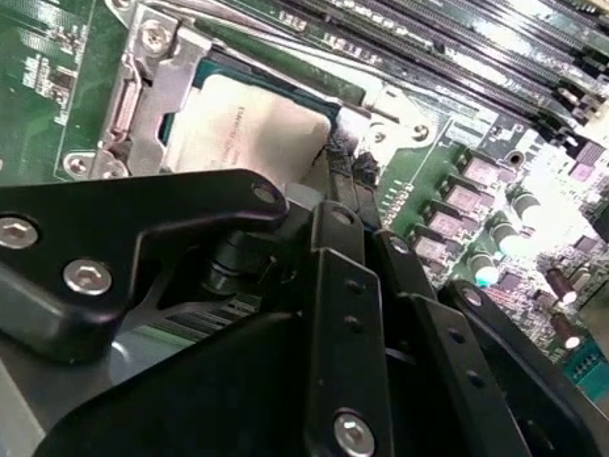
How far does point column 158, row 91 lie from the point of view of this shot? Answer in a sentence.
=> Point column 158, row 91 has a depth from the camera of 147 millimeters.
what is distance of point column 223, row 364 to the camera
Answer in a sentence.
=> From the viewpoint of this photo, point column 223, row 364 is 74 millimeters away.
how far away is point column 372, row 267 from the camera in this shot
Answer in a sentence.
=> The photo places point column 372, row 267 at a depth of 118 millimeters.
Could you tell me how far apart point column 25, row 444 and point column 372, row 267 really are? Answer in a sentence.
=> The actual distance between point column 25, row 444 and point column 372, row 267 is close to 76 millimeters.
How far is point column 457, row 187 from where the picture was taken? Answer in a sentence.
=> The photo places point column 457, row 187 at a depth of 161 millimeters.
